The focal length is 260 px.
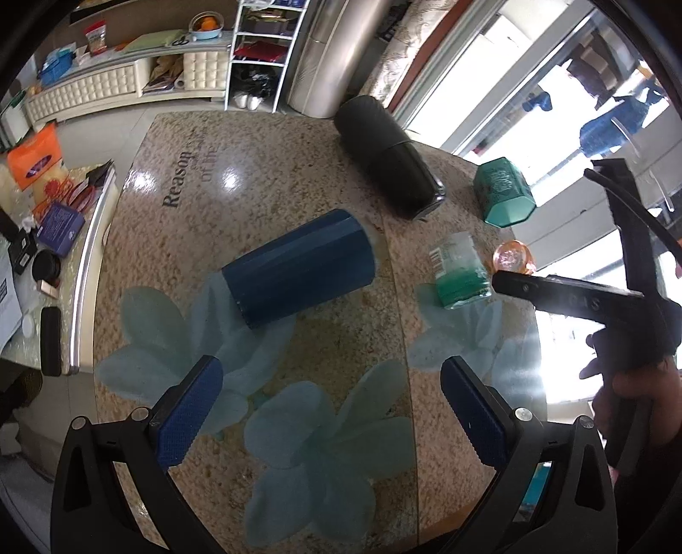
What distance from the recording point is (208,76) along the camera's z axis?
1024 mm

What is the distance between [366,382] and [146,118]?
1.78 metres

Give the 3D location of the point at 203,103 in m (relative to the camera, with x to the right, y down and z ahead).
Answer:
(-0.815, -1.110, 1.179)

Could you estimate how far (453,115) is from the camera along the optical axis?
136.3 centimetres

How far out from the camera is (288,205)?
27.7cm

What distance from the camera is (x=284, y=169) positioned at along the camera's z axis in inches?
11.50

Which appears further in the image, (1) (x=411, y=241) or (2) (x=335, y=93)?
(2) (x=335, y=93)

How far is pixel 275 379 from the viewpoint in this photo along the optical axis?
21.7 centimetres

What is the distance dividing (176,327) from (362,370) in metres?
0.18

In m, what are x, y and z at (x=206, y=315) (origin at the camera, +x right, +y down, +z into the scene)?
(-0.116, 0.029, 0.214)

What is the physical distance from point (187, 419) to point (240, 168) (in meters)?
0.28

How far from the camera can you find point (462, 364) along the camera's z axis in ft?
0.32

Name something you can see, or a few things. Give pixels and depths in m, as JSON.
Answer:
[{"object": "blue cup", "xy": [299, 266], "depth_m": 0.192}]

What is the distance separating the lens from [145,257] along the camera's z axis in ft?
0.68

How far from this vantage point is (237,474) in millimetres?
175

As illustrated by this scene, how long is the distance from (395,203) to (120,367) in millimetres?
347

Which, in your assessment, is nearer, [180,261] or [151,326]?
[151,326]

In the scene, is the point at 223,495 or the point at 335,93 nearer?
the point at 223,495
